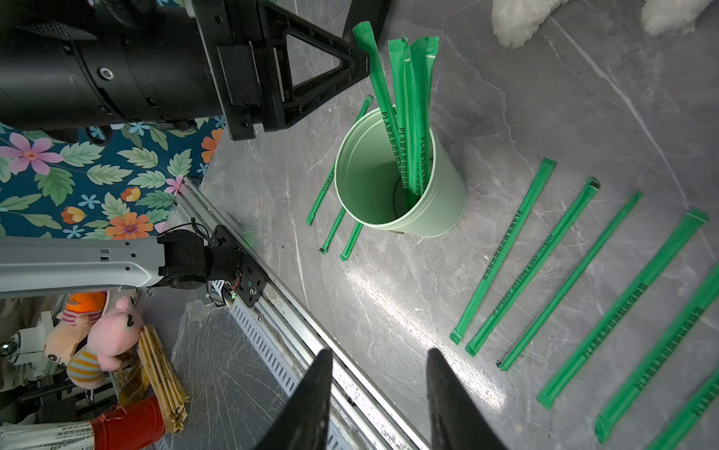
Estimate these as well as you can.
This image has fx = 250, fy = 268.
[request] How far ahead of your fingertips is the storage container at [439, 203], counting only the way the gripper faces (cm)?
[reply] 16.0
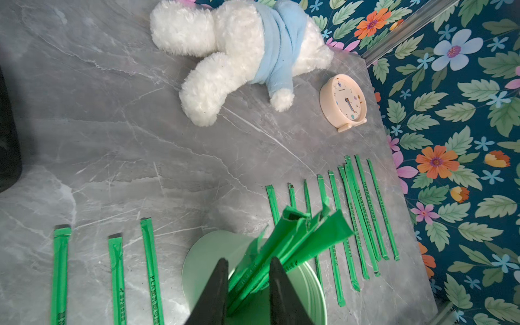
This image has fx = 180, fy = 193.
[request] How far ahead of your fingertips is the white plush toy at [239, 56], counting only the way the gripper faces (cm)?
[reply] 24.5
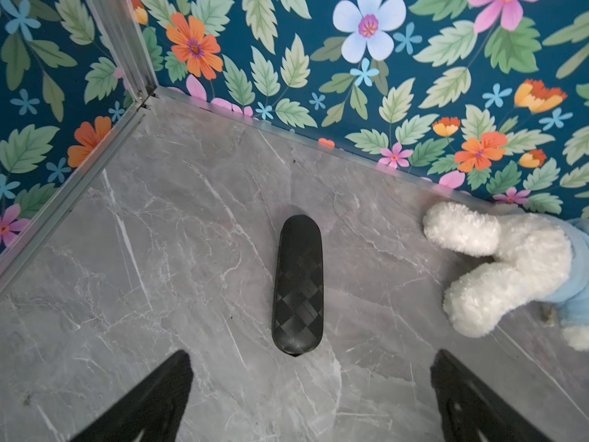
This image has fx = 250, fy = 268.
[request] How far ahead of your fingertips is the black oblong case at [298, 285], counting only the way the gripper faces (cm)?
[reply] 17.1
